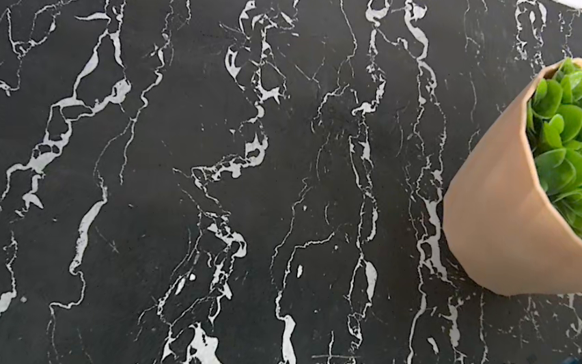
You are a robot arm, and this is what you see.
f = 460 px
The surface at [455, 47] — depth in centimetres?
Close to 44.0 centimetres.

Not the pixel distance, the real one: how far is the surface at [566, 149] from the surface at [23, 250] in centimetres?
roughly 32.2 centimetres

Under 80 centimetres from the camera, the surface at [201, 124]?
Yes.

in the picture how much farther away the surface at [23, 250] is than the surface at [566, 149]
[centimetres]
About 4.0 centimetres further away.

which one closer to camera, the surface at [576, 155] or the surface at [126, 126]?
The surface at [576, 155], it seems.

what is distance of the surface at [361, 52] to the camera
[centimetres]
Maybe 41.0 centimetres.

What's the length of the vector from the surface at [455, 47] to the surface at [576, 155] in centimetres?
My estimate is 21.5 centimetres.

